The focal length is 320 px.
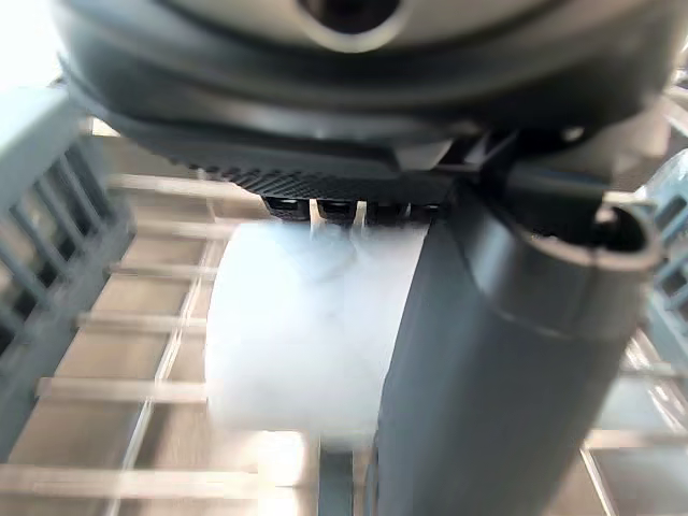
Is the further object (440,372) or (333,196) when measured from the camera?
(333,196)

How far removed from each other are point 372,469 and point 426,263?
58 mm

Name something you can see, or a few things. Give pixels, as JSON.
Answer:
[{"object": "cup", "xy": [302, 324]}]

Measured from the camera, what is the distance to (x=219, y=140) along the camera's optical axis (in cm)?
5.2

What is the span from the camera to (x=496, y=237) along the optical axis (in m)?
0.047

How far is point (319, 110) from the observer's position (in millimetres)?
47

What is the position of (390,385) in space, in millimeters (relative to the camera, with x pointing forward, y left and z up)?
(75, -8, -26)

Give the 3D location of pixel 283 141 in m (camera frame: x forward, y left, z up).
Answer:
(0.052, 0.012, 0.021)

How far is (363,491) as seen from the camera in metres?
0.107

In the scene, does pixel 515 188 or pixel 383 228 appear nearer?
pixel 515 188

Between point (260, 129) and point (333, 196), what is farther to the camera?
point (333, 196)

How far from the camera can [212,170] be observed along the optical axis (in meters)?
0.063

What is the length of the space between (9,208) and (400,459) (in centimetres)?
18.9

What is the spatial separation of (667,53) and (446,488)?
2.96 inches

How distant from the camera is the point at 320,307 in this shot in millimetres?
95

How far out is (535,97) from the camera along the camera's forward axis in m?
0.043

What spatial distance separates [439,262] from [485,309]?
0.014 m

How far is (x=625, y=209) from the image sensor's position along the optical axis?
2.11 inches
